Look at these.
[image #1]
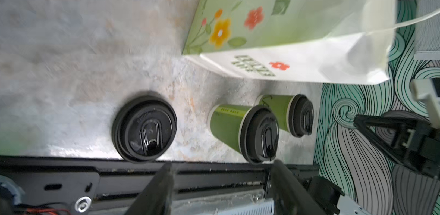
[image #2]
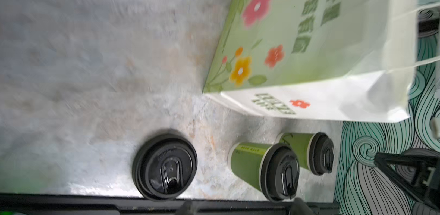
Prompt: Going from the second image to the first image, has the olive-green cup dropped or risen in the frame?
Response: risen

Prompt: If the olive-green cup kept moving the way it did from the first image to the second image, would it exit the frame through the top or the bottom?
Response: the bottom

